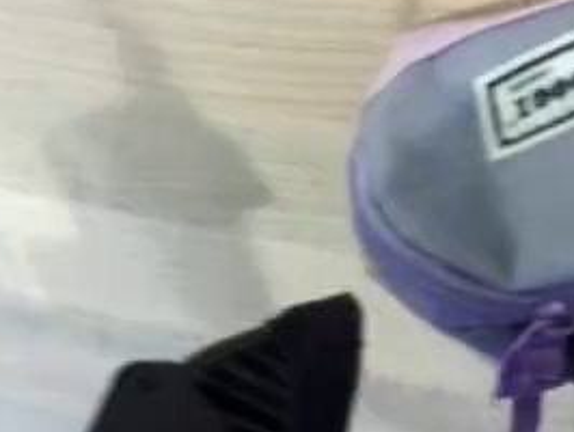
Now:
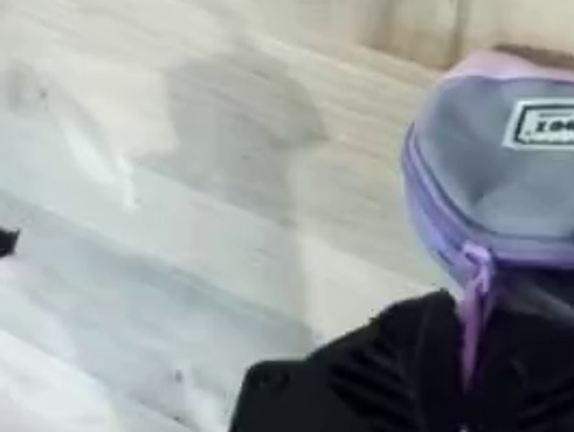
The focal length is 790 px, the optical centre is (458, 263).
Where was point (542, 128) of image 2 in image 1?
moved
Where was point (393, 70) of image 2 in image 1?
out of view
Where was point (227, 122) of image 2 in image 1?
[84, 102]
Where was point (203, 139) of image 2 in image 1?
[60, 132]
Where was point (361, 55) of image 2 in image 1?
out of view
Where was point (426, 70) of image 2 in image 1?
out of view
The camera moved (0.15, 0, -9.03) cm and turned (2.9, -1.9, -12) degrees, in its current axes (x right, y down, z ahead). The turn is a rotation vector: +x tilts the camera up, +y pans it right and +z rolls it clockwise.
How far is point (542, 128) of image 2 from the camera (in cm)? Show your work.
In image 1: it moved, so can't triangulate
Estimated depth ~ 23.9 cm
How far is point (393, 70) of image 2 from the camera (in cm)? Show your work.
In image 1: out of view, so can't triangulate
Estimated depth ~ 32.6 cm
